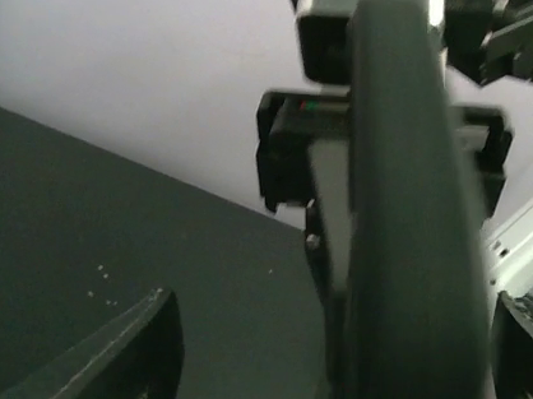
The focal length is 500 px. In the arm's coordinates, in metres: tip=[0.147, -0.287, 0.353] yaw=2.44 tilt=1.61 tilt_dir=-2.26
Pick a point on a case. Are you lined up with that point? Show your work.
Case: at (415, 263)
Spot straight below the gripper: below the image
Gap right in the image ≈ 0.004 m
Gap up in the image ≈ -0.011 m (measured in the arm's xy plane; from this camera angle, the point appears above the landing spot)
Image right, in the arm's axes = (cos(yaw), sin(yaw)) = (cos(2.44), sin(2.44)) = (-0.764, 0.645)
Image up, in the arm's axes = (-sin(yaw), cos(yaw)) = (-0.645, -0.764)
Move = gap right × image right + gap up × image up = 0.004 × (-0.764, 0.645) + (-0.011) × (-0.645, -0.764) = (0.004, 0.011) m
Goal = tip + move = (0.147, -0.287) + (0.004, 0.011) = (0.151, -0.276) m
Length of the move = √(0.004² + 0.011²) = 0.012 m
Lined up (within 0.02 m)? 0.012 < 0.02, so yes
